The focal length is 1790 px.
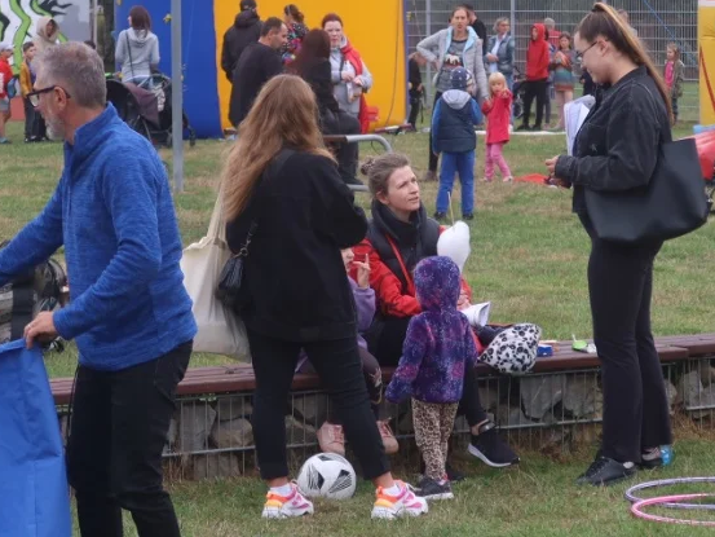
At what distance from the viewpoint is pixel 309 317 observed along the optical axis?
21.4 feet

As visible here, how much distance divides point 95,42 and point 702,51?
48.2 feet

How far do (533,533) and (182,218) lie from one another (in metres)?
8.83

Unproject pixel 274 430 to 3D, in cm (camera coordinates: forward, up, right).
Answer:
(674, -60, -31)

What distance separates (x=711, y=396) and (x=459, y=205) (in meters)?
7.85

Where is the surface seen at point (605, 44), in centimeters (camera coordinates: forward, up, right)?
(702, 88, 98)

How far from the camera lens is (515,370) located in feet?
24.6

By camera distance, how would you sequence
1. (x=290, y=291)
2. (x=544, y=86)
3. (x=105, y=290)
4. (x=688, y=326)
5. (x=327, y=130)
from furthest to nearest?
1. (x=544, y=86)
2. (x=327, y=130)
3. (x=688, y=326)
4. (x=290, y=291)
5. (x=105, y=290)

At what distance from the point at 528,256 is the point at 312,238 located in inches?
265

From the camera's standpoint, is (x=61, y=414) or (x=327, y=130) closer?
(x=61, y=414)

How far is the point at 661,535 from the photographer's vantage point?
20.9 ft

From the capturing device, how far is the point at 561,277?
39.7 feet

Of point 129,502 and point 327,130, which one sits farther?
point 327,130

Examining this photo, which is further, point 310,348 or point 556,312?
point 556,312

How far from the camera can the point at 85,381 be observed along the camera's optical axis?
5292mm

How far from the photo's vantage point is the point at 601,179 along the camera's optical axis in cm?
693

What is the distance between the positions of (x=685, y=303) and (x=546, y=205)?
5.14 metres

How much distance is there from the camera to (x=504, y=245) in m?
13.6

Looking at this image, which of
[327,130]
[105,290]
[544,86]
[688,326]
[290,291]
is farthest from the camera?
[544,86]

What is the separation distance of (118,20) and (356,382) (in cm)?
1735

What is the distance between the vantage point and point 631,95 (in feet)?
22.8

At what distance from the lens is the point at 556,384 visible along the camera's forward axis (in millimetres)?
7838

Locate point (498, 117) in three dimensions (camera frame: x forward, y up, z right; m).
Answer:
(17.46, 1.48, 1.38)
